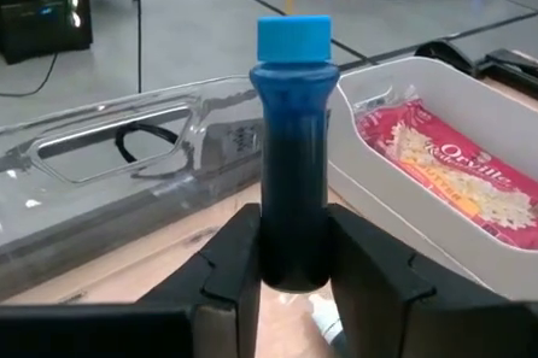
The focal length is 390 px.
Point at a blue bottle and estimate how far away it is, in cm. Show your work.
Pixel: (290, 157)
Endpoints: (294, 17), (294, 291)
Size in the image = 291 − 17 = 274 px
Real size ≈ 6.4 cm
Depth = focal length × real size ÷ size in the image = 390 × 6.4 ÷ 274 = 9.1 cm
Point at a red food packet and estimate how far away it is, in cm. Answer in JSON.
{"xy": [474, 180], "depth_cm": 27.8}
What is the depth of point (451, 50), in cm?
51.3
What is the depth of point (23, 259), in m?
0.211
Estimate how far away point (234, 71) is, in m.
2.162
